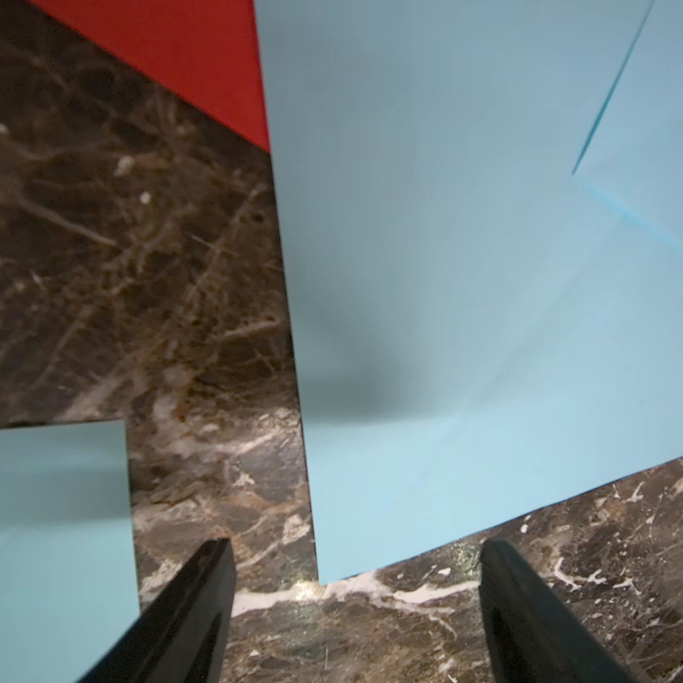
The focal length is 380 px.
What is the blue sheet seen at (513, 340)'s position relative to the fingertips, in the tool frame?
right: 0.051 m, then up: 0.032 m, then forward: 0.049 m
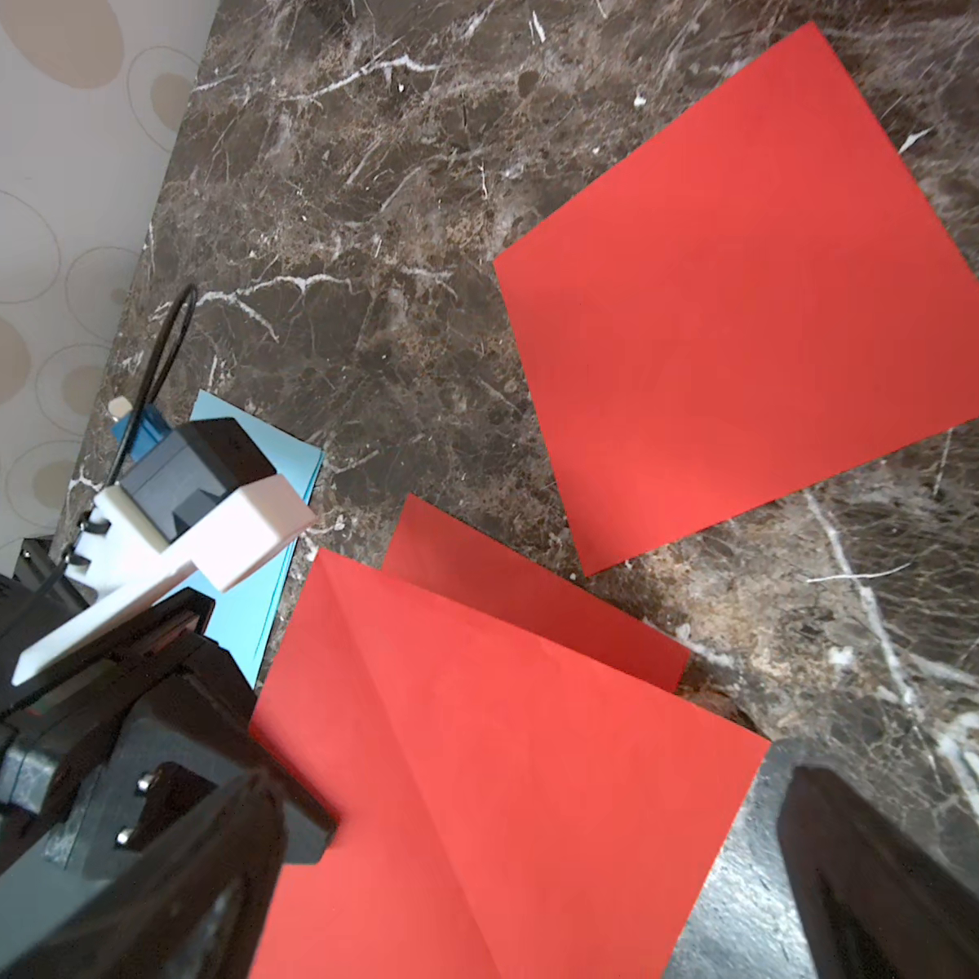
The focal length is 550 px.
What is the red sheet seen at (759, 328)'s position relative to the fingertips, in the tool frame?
right: 0.102 m, then up: 0.037 m, then forward: 0.190 m
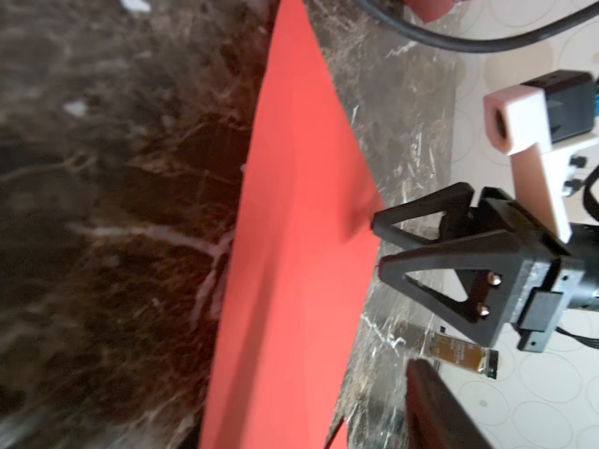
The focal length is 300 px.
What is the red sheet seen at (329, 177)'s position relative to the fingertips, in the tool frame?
left: 0.002 m, then up: 0.023 m, then forward: 0.096 m
